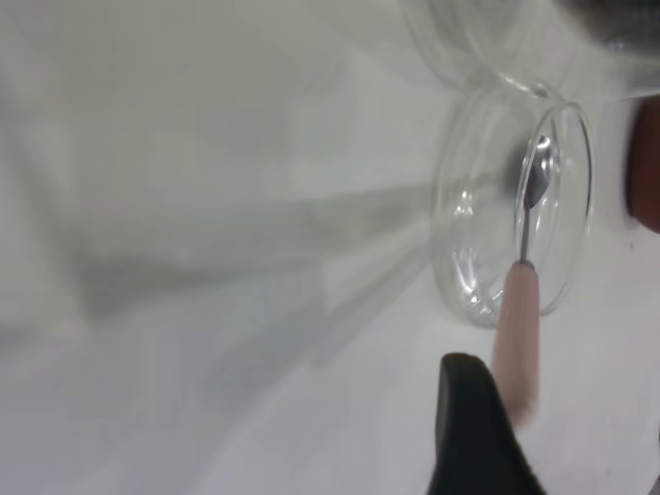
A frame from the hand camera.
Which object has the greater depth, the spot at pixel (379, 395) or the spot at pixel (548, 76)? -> spot at pixel (548, 76)
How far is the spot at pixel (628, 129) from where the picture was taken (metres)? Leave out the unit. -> 0.364
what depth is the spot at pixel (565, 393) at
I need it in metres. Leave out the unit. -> 0.359
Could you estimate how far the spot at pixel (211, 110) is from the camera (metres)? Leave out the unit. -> 0.134
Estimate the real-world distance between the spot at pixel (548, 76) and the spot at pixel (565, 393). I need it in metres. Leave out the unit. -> 0.183
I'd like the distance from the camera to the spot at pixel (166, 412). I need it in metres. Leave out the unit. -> 0.139
